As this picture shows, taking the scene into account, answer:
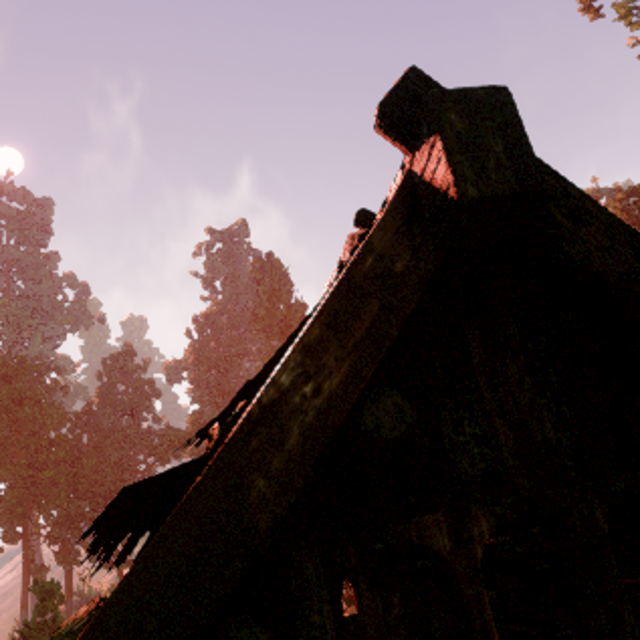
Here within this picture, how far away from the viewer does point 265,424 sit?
2.42 meters

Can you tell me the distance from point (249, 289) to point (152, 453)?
74.9 ft

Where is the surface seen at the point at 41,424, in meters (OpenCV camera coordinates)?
(-24.58, 9.44, 57.47)

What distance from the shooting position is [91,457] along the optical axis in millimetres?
59986

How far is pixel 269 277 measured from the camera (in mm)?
64888

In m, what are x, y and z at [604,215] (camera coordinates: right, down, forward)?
(1.29, -0.47, 2.90)

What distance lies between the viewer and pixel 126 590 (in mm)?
2140

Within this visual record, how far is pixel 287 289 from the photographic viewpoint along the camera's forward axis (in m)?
65.2

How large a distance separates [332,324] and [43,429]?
6314 centimetres

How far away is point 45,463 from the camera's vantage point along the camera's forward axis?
2264 inches

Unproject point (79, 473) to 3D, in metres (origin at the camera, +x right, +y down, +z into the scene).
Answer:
(-21.28, 13.78, 57.49)

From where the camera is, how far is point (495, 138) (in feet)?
8.71

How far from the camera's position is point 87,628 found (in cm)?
210

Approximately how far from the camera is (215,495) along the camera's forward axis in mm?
2292

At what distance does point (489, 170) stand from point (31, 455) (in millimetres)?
61390
